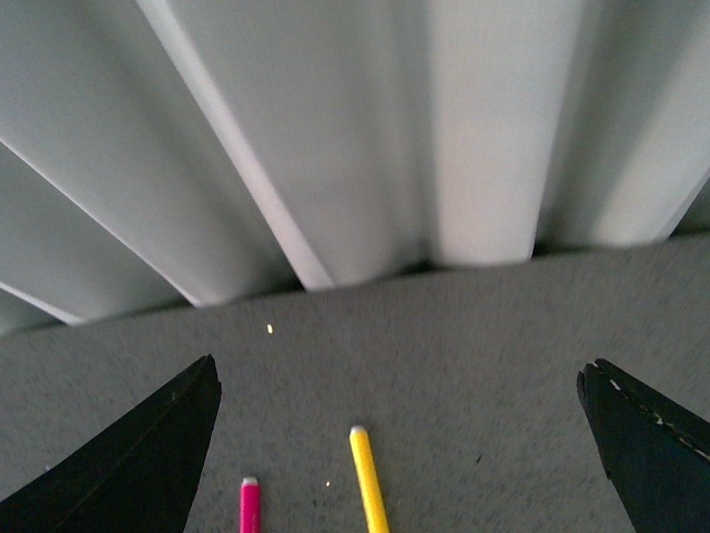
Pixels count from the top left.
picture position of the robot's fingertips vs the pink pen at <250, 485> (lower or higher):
higher
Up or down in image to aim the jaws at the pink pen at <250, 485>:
down
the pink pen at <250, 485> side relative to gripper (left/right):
left
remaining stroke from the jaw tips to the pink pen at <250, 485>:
16.9 centimetres
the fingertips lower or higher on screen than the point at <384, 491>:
higher
